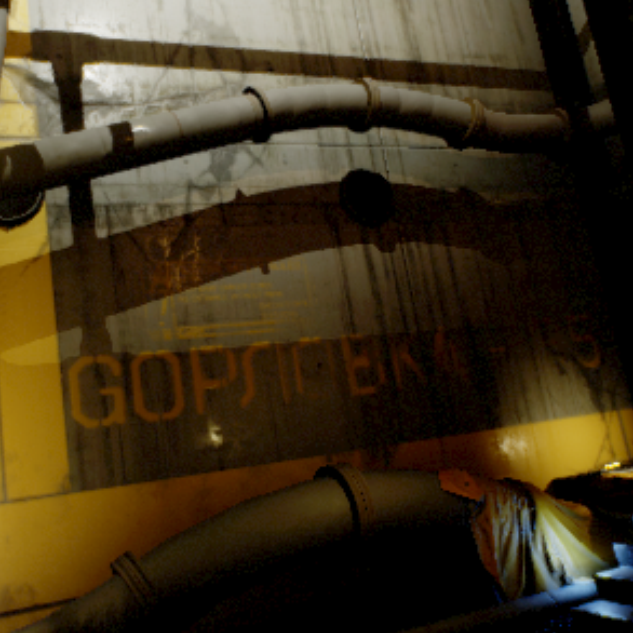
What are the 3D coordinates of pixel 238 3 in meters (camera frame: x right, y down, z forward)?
(-1.10, -4.31, 9.38)

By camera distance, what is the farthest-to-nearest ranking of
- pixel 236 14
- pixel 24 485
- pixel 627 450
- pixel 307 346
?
pixel 627 450 > pixel 236 14 > pixel 307 346 > pixel 24 485

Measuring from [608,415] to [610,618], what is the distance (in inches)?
172

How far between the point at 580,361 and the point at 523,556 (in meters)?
3.66

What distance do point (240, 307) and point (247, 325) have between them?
225 millimetres

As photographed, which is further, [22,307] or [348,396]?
[348,396]

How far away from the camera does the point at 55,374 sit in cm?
722

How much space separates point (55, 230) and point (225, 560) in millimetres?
4067

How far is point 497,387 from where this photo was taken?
9.76 metres

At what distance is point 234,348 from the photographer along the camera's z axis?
8.20 m

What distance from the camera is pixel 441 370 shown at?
9.42 meters

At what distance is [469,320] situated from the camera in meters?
9.81

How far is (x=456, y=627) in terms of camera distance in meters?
6.75

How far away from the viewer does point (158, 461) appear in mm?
7510

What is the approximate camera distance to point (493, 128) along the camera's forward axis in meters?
9.18

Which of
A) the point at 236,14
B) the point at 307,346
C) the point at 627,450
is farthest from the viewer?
the point at 627,450

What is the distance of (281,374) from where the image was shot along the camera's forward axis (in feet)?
27.6

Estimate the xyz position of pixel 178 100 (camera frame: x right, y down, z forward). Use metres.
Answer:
(-1.79, -2.76, 8.64)

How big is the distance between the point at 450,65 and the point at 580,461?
6.07 meters

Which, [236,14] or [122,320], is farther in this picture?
[236,14]

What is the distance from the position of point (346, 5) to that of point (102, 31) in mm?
3725

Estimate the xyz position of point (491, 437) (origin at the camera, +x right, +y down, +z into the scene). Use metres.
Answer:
(2.26, 1.59, 9.51)
